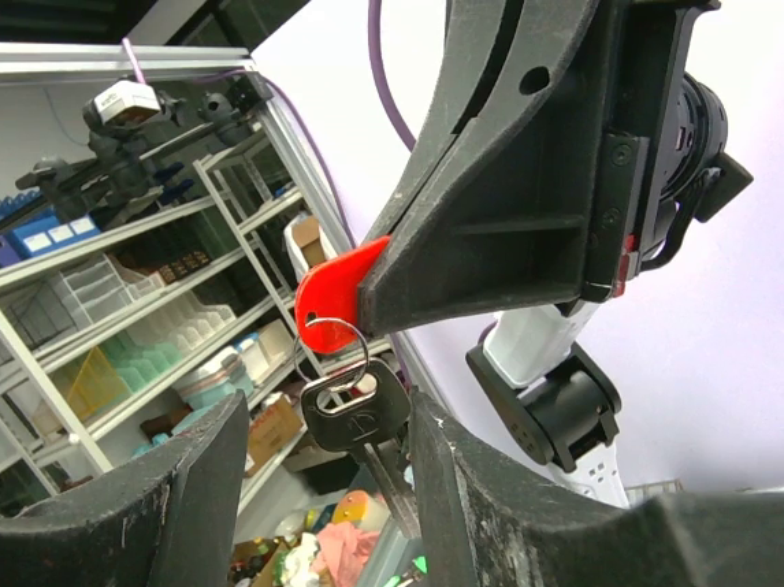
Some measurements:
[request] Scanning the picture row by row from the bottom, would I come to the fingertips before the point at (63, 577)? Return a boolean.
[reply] False
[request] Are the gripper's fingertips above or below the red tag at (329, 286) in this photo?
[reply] Below
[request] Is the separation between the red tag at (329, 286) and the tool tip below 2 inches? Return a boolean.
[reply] True
